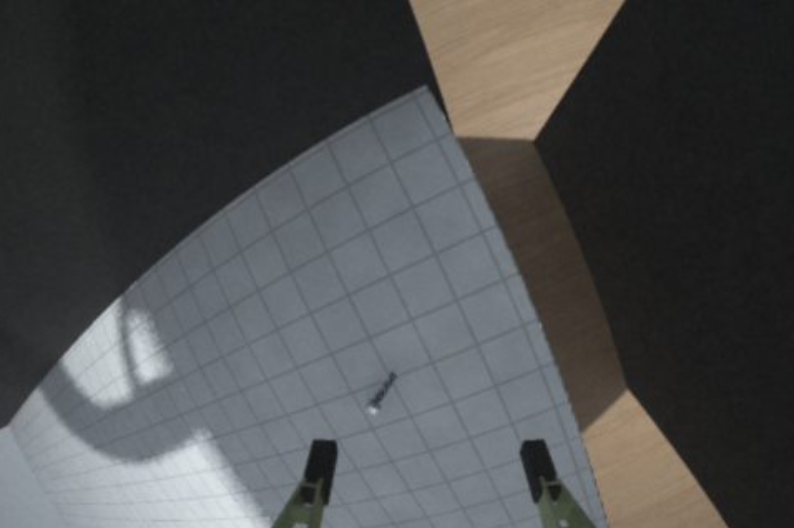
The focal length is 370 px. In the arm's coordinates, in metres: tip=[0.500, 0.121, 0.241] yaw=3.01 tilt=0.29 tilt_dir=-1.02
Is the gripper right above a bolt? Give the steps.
Bolt: pixel (381, 394)
Spot straight below the gripper: (459, 323)
Gap right in the image ≈ -0.068 m
Gap up in the image ≈ -0.073 m
Image right, in the arm's axes = (cos(yaw), sin(yaw)) = (cos(3.01), sin(3.01)) = (-0.991, 0.131)
Image up, in the arm's axes = (-sin(yaw), cos(yaw)) = (-0.131, -0.991)
Move = gap right × image right + gap up × image up = -0.068 × (-0.991, 0.131) + (-0.073) × (-0.131, -0.991) = (0.077, 0.063) m
New position = tip + move = (0.500, 0.121) + (0.077, 0.063) = (0.577, 0.184) m
Distance to move = √(0.077² + 0.063²) = 0.099 m
Lined up (within 0.02 m)? 0.099 ≥ 0.02, so no
